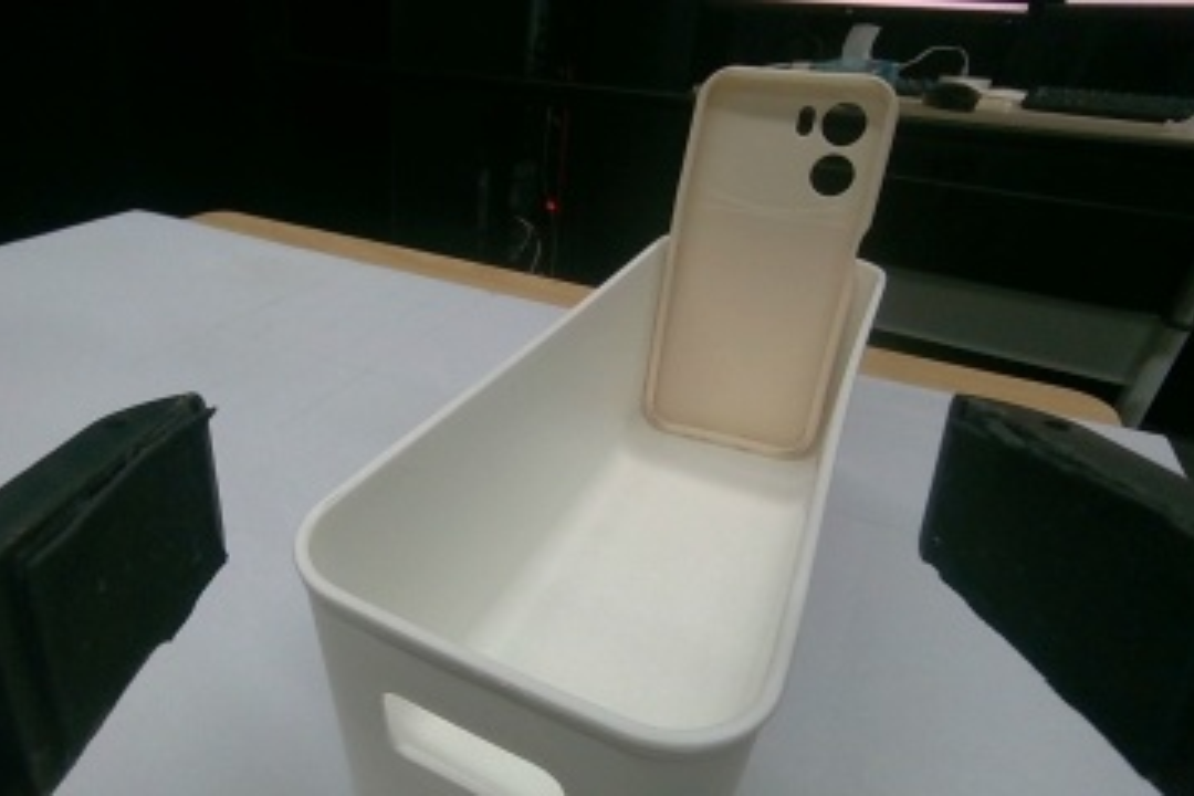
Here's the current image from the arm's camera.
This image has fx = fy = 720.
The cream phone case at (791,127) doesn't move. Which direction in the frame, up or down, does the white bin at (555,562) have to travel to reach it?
up
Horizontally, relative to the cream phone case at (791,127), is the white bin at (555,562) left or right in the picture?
left
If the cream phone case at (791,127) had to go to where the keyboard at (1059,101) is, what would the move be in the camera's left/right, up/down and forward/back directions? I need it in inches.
31.3 inches to the right, 14.8 inches up, 34.6 inches forward
